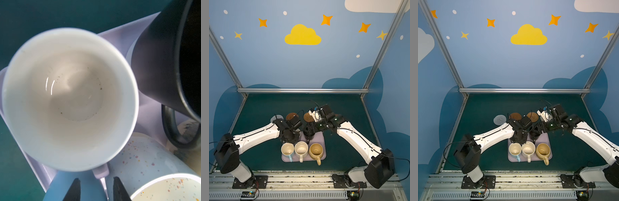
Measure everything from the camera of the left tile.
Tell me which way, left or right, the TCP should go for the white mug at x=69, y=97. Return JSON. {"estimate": "left"}
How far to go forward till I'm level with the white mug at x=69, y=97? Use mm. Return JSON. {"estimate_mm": 68}
